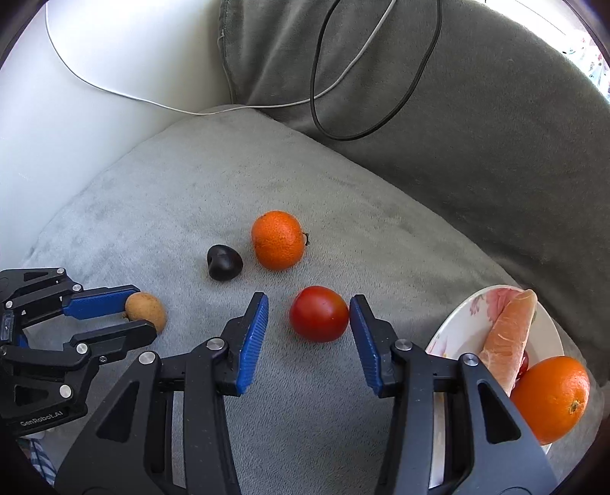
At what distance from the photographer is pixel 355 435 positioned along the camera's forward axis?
0.096 meters

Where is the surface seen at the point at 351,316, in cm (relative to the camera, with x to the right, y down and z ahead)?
(2.2, 3.8, 11.1)

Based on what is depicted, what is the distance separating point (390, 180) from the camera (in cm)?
22.7

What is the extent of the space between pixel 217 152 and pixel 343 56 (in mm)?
157

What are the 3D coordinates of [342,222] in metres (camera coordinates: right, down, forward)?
(0.028, -0.014, 0.177)

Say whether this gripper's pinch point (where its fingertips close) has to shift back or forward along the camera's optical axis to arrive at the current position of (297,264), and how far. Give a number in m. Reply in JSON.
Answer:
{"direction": "forward", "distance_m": 0.027}

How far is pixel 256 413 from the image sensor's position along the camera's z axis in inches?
4.02

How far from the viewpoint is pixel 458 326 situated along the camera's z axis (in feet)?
0.355

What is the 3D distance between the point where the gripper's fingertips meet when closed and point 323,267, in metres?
0.034

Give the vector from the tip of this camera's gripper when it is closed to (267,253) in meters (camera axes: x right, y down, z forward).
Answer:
(-0.024, -0.029, 0.008)

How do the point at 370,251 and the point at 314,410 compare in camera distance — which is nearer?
the point at 314,410

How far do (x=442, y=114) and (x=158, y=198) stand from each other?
0.838ft

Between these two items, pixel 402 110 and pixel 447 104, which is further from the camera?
pixel 402 110

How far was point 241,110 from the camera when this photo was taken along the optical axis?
0.878ft

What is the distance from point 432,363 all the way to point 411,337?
0.216 feet

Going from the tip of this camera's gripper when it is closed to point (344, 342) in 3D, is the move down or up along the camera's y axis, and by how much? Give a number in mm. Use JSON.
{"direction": "down", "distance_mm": 24}

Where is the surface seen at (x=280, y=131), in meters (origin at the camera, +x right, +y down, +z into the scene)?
(-0.028, -0.120, 0.239)

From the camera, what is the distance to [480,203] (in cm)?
17.1

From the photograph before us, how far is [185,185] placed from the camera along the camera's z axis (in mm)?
191

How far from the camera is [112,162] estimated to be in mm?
215

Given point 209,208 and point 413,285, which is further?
point 209,208

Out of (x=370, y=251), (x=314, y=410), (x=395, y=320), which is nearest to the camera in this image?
(x=314, y=410)

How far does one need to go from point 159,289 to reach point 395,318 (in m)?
0.159

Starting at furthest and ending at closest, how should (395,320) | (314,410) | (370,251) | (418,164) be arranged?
(418,164) → (370,251) → (395,320) → (314,410)

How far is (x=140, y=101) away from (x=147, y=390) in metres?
0.312

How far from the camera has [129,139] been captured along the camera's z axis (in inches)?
8.62

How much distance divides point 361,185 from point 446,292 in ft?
0.377
